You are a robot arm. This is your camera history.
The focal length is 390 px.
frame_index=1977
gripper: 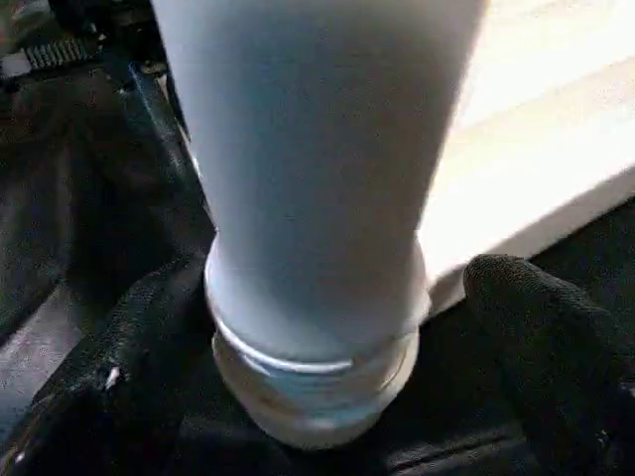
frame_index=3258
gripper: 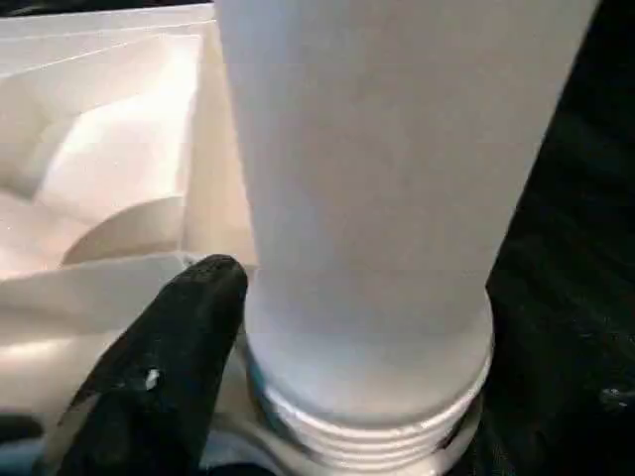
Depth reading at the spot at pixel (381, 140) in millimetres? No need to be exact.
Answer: ~42 mm
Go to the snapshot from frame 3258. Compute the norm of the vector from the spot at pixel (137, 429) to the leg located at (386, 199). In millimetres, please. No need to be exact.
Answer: ~48 mm
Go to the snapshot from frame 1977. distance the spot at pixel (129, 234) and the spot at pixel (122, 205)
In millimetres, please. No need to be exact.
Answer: ~20 mm
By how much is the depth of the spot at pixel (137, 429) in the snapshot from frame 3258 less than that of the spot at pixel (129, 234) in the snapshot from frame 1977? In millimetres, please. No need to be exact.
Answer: 127 mm
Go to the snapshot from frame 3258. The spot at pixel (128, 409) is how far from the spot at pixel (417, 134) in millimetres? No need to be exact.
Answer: ~54 mm
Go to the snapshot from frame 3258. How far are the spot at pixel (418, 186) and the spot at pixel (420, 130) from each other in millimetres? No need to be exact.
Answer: ~7 mm
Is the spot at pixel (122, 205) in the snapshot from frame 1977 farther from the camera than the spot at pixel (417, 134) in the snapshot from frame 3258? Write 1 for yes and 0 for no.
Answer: 1
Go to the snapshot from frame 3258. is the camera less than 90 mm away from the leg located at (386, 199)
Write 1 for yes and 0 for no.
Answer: 1
